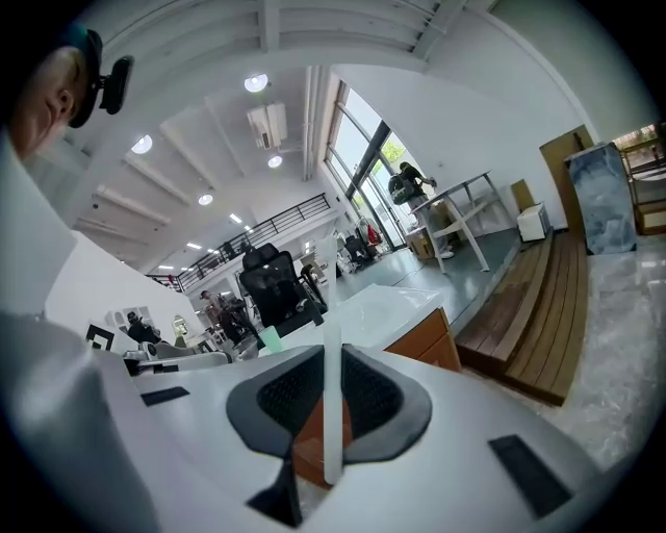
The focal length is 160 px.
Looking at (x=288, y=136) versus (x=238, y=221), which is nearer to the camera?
(x=288, y=136)

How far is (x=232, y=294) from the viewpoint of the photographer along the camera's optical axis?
509.9cm

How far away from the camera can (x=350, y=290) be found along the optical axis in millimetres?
3092

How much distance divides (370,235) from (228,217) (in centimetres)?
519.6

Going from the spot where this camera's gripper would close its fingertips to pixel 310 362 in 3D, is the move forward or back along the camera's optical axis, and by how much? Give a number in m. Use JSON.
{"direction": "back", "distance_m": 0.021}

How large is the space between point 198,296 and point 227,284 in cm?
123.5

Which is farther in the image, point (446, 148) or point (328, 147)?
point (328, 147)

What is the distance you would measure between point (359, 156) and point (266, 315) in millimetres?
4448

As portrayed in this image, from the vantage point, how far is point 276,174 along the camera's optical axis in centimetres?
561.0

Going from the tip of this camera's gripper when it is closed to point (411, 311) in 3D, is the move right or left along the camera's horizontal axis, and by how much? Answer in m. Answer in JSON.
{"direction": "right", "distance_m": 0.190}

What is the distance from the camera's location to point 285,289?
1.356 metres

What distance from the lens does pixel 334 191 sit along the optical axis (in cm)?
545.6

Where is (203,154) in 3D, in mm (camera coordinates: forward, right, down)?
(3409, -4021, -3505)

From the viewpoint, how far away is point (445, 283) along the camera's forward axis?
1.290 meters

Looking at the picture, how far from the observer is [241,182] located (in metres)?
5.139

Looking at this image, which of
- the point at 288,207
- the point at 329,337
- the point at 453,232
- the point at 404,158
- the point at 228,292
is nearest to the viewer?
the point at 329,337

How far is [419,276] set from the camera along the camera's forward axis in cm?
185.4

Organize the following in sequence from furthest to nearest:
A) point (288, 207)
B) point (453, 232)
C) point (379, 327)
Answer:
point (288, 207)
point (453, 232)
point (379, 327)

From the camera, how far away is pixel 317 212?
20.227 ft

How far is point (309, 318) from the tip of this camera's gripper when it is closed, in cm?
86.9

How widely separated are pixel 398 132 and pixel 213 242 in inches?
259.00

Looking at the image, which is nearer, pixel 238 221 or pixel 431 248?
pixel 431 248

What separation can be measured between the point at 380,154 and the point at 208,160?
5226 millimetres

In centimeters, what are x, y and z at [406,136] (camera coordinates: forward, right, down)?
(208.0, 123.6, -222.3)

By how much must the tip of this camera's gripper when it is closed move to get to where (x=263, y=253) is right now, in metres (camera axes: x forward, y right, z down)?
(1.297, -0.646, -0.187)

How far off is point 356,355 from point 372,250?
192.56 inches

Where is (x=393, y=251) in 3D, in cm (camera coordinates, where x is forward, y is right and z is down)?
(455.6, 181.7, -49.2)
